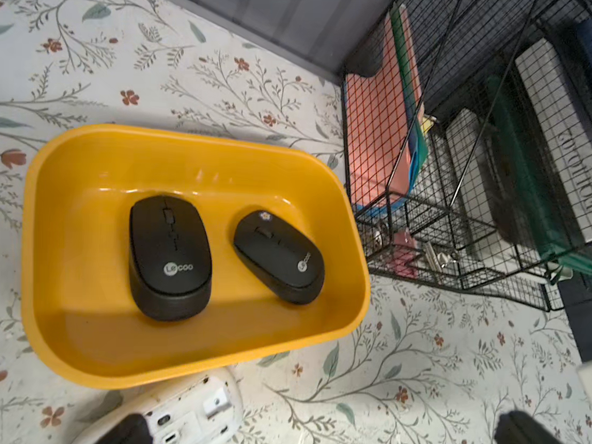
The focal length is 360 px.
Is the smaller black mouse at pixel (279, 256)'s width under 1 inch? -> No.
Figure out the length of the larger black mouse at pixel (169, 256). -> About 3.7 inches.
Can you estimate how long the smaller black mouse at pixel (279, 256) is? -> About 3.8 inches.
